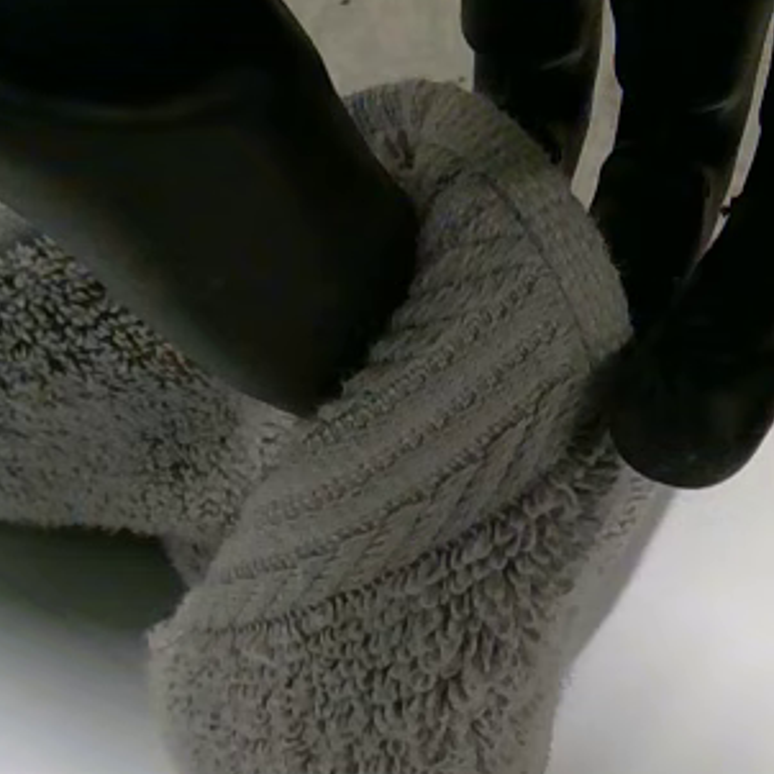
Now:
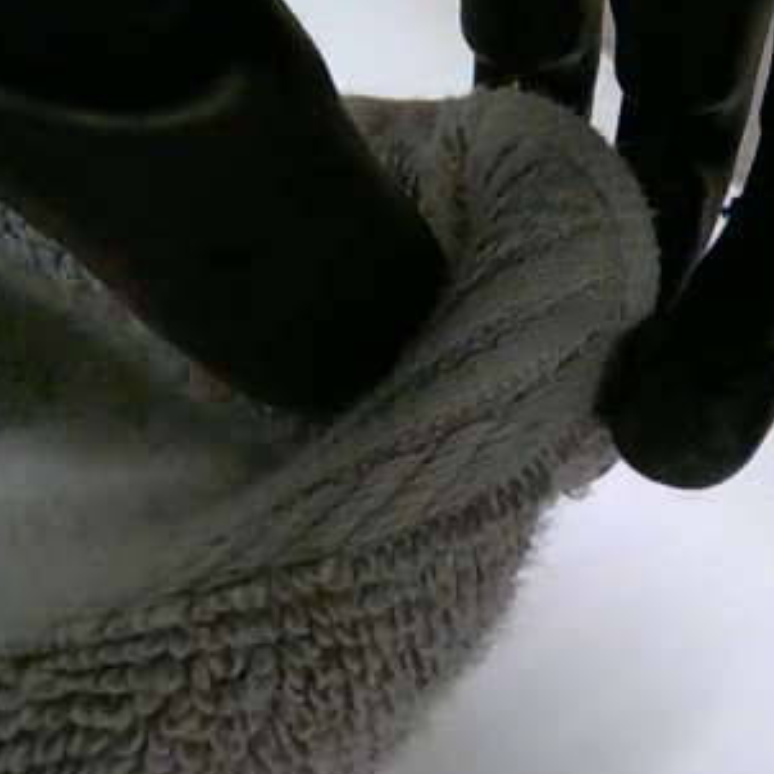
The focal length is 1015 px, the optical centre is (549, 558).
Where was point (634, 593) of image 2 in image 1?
[734, 630]
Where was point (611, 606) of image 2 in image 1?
[720, 645]
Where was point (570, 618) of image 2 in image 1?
[689, 664]
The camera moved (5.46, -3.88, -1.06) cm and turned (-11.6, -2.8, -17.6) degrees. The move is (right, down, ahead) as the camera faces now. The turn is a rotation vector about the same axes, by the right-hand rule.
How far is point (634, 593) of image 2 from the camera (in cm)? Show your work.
Same point in image 1: (734, 630)
Lens distortion: small
Without the rotation = (734, 630) rotated by (11.6, 2.8, 17.6) degrees = (786, 488)
Disparity in x = 786 - 634 = 152 px
Pixels from centre = 786 - 549 = 237 px
Depth = (focal length * move right - pixels from centre * move ahead) / disparity = (1015 * 5.46 - 237 * (-1.06)) / 152 = (5541.9 - (-251.22)) / 152 = 5793.12 / 152 = 38.1 cm
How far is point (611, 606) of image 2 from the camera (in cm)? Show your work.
Same point in image 1: (720, 645)
Lens distortion: small
Without the rotation = (720, 645) rotated by (11.6, 2.8, 17.6) degrees = (767, 498)
Disparity in x = 767 - 611 = 156 px
Pixels from centre = 767 - 549 = 218 px
Depth = (focal length * move right - pixels from centre * move ahead) / disparity = (1015 * 5.46 - 218 * (-1.06)) / 156 = (5541.9 - (-231.08)) / 156 = 5772.98 / 156 = 37.0 cm
